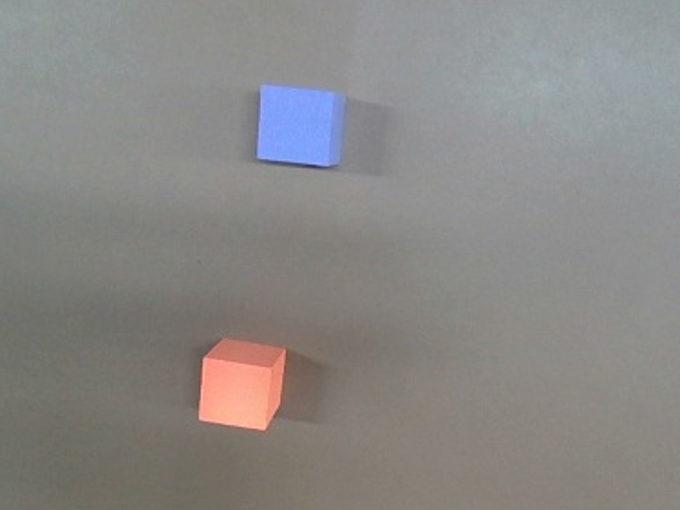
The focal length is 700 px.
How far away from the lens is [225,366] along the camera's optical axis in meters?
0.633

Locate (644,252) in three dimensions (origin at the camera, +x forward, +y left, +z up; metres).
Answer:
(0.607, -0.275, 0.003)

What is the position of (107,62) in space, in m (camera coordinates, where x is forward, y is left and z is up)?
(0.658, 0.205, 0.171)

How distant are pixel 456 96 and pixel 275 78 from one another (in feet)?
0.526

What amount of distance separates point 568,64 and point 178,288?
413 millimetres

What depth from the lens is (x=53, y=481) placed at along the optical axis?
75.5cm

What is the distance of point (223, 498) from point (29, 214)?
13.26 inches

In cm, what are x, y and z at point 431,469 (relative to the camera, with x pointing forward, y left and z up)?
(68.2, -9.1, -21.3)

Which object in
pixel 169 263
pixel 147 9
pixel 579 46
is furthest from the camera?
pixel 169 263

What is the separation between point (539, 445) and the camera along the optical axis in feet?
2.159

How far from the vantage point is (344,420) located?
687 millimetres

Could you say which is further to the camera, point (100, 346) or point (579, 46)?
point (100, 346)

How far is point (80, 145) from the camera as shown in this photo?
67.8cm

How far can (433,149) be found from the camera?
0.623 metres

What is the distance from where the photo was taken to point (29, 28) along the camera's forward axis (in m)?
0.665

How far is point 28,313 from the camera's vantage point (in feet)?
2.366

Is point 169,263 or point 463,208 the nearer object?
point 463,208

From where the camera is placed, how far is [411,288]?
65.0cm

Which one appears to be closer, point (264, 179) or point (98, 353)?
point (264, 179)

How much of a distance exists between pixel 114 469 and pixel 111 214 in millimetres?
265

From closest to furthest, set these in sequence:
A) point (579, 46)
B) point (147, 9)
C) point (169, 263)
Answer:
point (579, 46) < point (147, 9) < point (169, 263)

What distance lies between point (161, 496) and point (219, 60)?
44.0cm

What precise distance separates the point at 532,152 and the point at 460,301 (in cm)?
15.0
